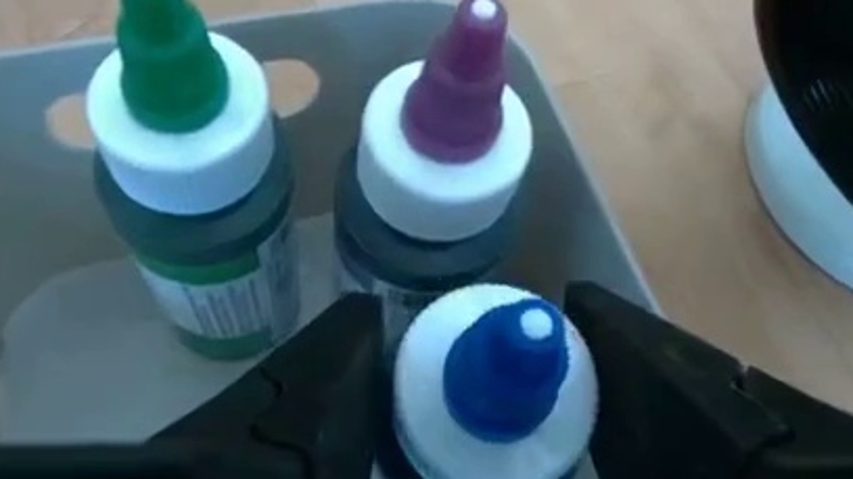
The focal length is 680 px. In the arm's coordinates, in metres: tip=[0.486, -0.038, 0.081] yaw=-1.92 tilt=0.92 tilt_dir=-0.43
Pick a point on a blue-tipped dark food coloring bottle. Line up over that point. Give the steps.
Blue-tipped dark food coloring bottle: at (486, 388)
Going straight down, the gripper lands at: (421, 427)
Offset right in the image: about -0.004 m
Offset up in the image: about -0.021 m, ignoring height (the point only appears above the landing spot because of the viewpoint)
Image right, in the arm's axes = (cos(yaw), sin(yaw)) = (cos(-1.92), sin(-1.92)) = (-0.342, -0.940)
Image up, in the arm's axes = (-sin(yaw), cos(yaw)) = (0.940, -0.342)
Move = offset right * image right + offset up * image up = -0.004 * (-0.342, -0.940) + (-0.021) * (0.940, -0.342) = (-0.018, 0.011) m
Goal = tip + move = (0.486, -0.038) + (-0.018, 0.011) = (0.468, -0.027) m
Distance to move = sqrt((-0.018)^2 + 0.011^2) = 0.021 m
Lined up before the move (within 0.02 m)? 0.021 >= 0.02, so no
